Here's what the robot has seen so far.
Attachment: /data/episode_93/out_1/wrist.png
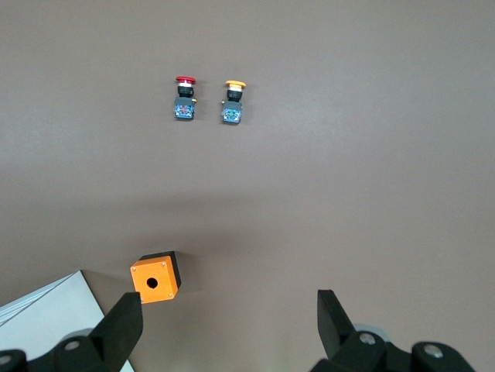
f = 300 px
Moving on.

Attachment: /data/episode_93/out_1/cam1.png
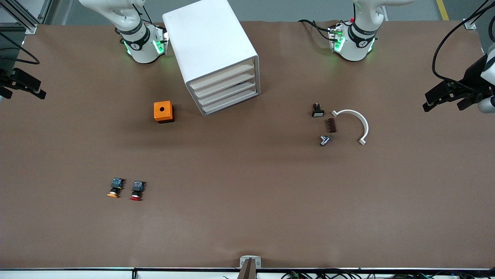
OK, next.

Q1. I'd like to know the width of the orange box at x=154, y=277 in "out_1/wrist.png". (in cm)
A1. It's about 8.6 centimeters across.

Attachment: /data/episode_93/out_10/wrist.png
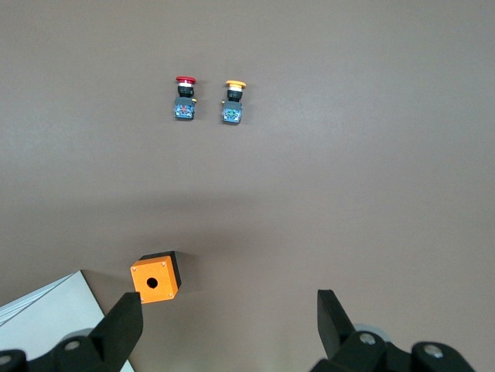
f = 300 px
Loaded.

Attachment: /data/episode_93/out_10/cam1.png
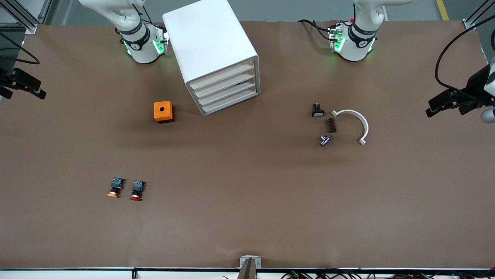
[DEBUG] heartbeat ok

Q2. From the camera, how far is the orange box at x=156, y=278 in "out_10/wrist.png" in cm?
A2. Roughly 57.5 centimeters from the viewpoint.

